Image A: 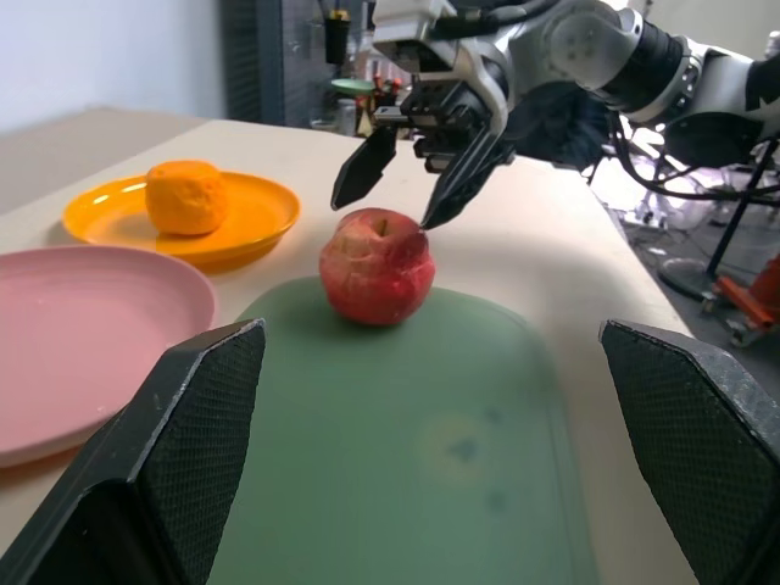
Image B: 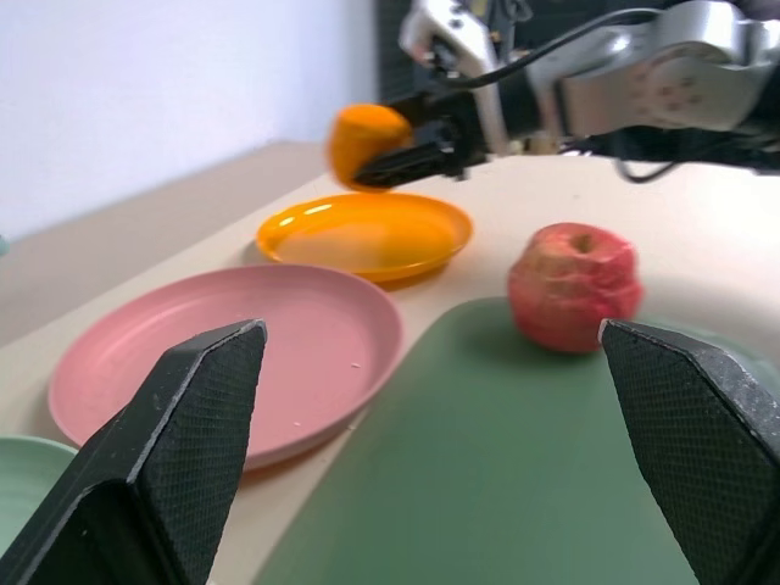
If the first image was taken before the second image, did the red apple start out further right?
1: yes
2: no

2: no

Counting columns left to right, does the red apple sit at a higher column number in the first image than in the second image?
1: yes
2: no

2: no

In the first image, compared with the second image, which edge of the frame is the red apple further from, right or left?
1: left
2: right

2: right

